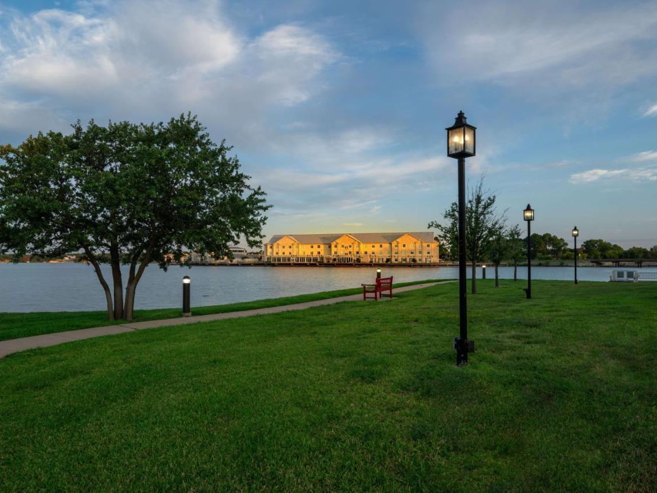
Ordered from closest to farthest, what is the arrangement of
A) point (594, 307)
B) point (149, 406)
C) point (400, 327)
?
point (149, 406), point (400, 327), point (594, 307)

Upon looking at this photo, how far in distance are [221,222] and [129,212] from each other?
10.3 ft

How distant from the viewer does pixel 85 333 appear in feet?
36.1

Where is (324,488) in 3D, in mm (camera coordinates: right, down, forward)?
(-37, 2025, 3442)

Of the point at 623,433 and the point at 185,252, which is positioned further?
the point at 185,252

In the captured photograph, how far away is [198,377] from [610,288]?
22826mm

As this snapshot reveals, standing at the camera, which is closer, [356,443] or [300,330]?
[356,443]

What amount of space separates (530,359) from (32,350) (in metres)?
9.73

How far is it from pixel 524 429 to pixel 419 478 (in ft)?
5.14

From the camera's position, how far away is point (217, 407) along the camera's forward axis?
497 centimetres

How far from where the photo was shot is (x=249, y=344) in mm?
8741

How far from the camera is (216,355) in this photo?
7.66 meters

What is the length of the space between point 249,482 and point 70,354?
646 centimetres

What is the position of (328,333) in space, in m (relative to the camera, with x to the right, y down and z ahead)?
(-0.01, 2.08, 9.84)

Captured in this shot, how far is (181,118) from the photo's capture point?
15.2 metres

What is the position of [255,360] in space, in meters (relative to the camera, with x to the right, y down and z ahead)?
(-1.30, 2.02, 7.24)

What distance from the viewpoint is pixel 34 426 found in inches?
179

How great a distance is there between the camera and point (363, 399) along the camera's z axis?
5.23m

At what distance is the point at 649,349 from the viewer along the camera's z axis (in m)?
7.17

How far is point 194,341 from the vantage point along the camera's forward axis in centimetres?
901

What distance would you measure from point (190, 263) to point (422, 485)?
13714mm

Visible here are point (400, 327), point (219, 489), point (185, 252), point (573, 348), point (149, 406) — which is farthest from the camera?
point (185, 252)

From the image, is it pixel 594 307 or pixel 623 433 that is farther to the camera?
pixel 594 307
